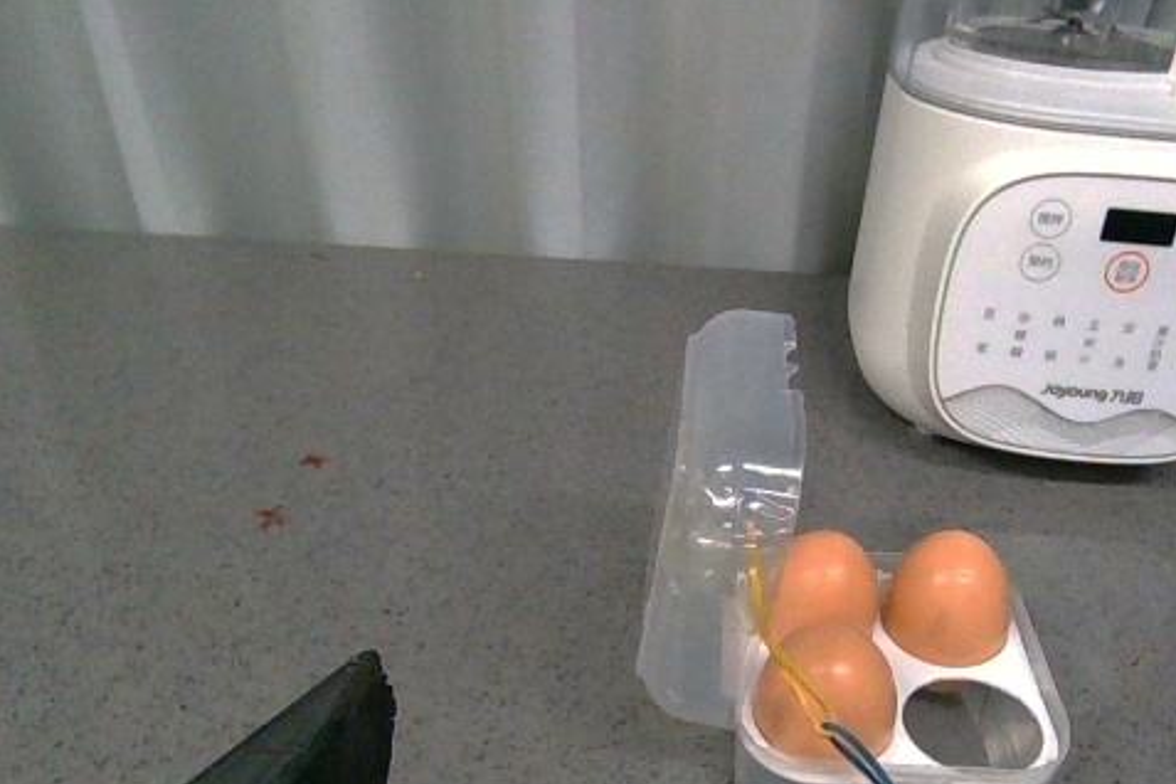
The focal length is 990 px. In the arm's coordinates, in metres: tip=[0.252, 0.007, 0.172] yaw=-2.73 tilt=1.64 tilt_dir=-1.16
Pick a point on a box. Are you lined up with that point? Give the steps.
Box: at (1002, 777)
Spot straight below the gripper: below the picture
Offset right in the picture ≈ 0.080 m
Offset up in the picture ≈ 0.132 m
Picture right, in the arm's axes = (cos(yaw), sin(yaw)) = (cos(-2.73), sin(-2.73)) = (-0.916, -0.400)
Picture up, in the arm's axes = (-sin(yaw), cos(yaw)) = (0.400, -0.916)
Move = offset right × picture right + offset up × picture up = 0.080 × (-0.916, -0.400) + 0.132 × (0.400, -0.916) = (-0.020, -0.153) m
Target = tip + move = (0.252, 0.007) + (-0.020, -0.153) = (0.232, -0.146) m
Length of the move = √((-0.020)² + (-0.153)²) = 0.154 m
Lined up (within 0.02 m)? 0.154 ≥ 0.02, so no
